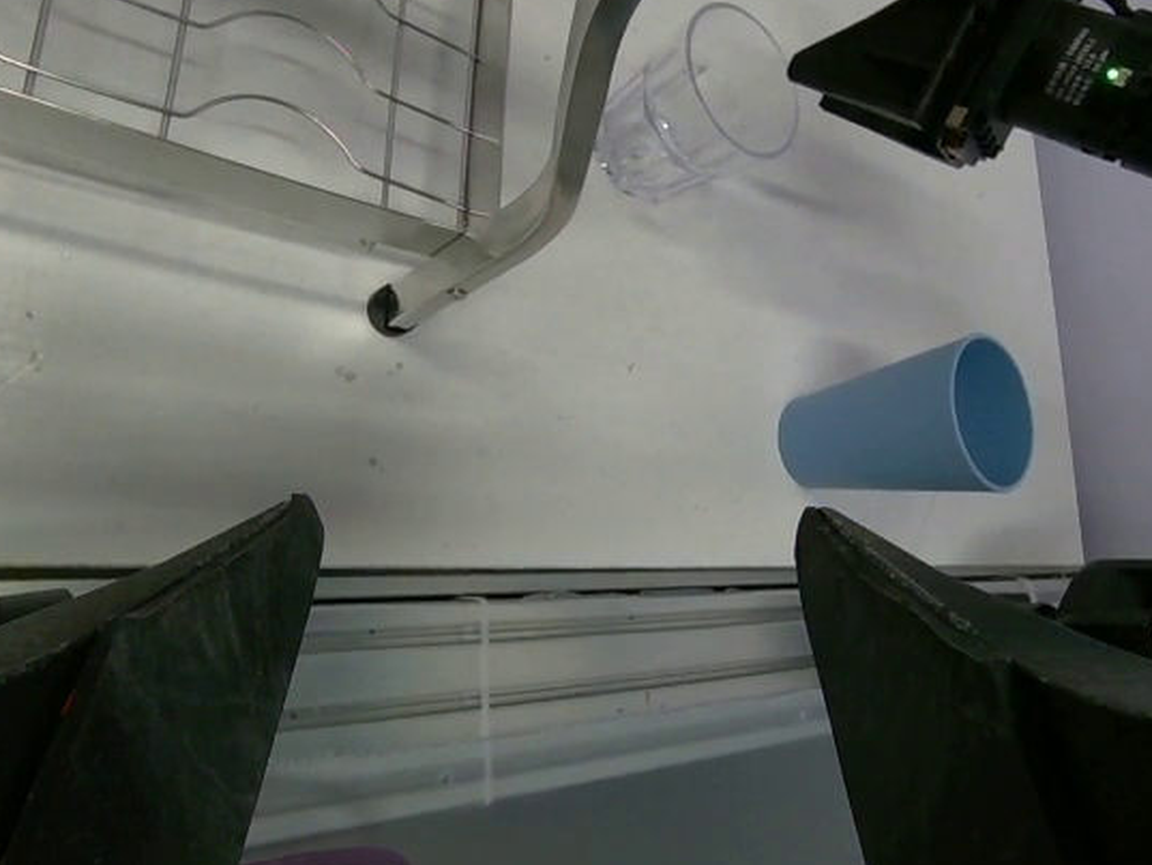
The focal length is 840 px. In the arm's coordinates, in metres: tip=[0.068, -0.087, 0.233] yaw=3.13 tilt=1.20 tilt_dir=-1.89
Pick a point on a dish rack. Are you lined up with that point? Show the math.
Dish rack: pixel (271, 65)
Going straight down, the gripper lands at: (218, 560)
Offset right in the image ≈ -0.001 m
Offset up in the image ≈ 0.218 m
Image right, in the arm's axes = (cos(yaw), sin(yaw)) = (cos(3.13), sin(3.13)) = (-1.000, 0.012)
Image up, in the arm's axes = (-sin(yaw), cos(yaw)) = (-0.012, -1.000)
Move = offset right × image right + offset up × image up = -0.001 × (-1.000, 0.012) + 0.218 × (-0.012, -1.000) = (-0.002, -0.218) m
Target = tip + move = (0.068, -0.087) + (-0.002, -0.218) = (0.066, -0.305) m
Distance to move = √((-0.002)² + (-0.218)²) = 0.218 m
Lined up (within 0.02 m)? 0.218 ≥ 0.02, so no
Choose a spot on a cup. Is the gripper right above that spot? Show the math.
Cup: pixel (938, 419)
Going straight down, the gripper lands at: (218, 560)
Offset right in the image ≈ 0.317 m
Offset up in the image ≈ 0.082 m
Image right, in the arm's axes = (cos(yaw), sin(yaw)) = (cos(3.13), sin(3.13)) = (-1.000, 0.012)
Image up, in the arm's axes = (-sin(yaw), cos(yaw)) = (-0.012, -1.000)
Move = offset right × image right + offset up × image up = 0.317 × (-1.000, 0.012) + 0.082 × (-0.012, -1.000) = (-0.318, -0.078) m
Target = tip + move = (0.068, -0.087) + (-0.318, -0.078) = (-0.250, -0.165) m
Distance to move = √((-0.318)² + (-0.078)²) = 0.327 m
Lined up (within 0.02 m)? 0.327 ≥ 0.02, so no
